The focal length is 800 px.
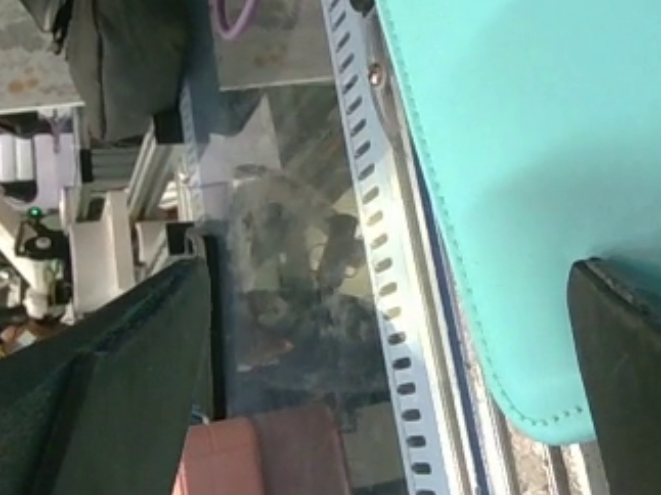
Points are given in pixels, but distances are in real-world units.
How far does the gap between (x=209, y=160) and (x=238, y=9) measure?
0.532ft

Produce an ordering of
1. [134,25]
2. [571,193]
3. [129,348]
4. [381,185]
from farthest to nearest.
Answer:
[134,25] > [381,185] > [571,193] > [129,348]

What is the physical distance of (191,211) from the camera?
74.7 centimetres

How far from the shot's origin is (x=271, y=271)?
1.734ft

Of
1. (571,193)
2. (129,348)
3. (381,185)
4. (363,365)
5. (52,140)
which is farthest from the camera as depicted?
(52,140)

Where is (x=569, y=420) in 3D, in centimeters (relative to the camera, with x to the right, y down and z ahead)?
(4.6, 3.3, 15.4)

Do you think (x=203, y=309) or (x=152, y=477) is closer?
(x=152, y=477)

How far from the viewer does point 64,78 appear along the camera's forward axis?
2.078m

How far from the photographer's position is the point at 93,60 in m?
0.689

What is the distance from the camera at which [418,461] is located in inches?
13.60

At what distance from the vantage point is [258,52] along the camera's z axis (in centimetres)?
51.6

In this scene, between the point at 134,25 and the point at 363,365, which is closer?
the point at 363,365

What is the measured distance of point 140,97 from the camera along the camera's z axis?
0.732 meters

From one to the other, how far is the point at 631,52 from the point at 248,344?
1.596ft

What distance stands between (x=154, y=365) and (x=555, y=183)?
81mm

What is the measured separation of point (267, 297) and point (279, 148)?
10.5cm

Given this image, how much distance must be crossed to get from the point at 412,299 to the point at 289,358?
18.2 cm

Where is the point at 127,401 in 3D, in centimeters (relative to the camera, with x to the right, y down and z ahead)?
(-2.6, 2.0, 10.8)

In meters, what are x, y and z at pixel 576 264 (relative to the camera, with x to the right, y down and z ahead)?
(0.044, 0.003, 0.142)

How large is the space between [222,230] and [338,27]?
0.949ft

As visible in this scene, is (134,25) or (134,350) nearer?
(134,350)

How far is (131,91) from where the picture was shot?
0.721 m

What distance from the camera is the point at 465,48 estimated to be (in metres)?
0.175
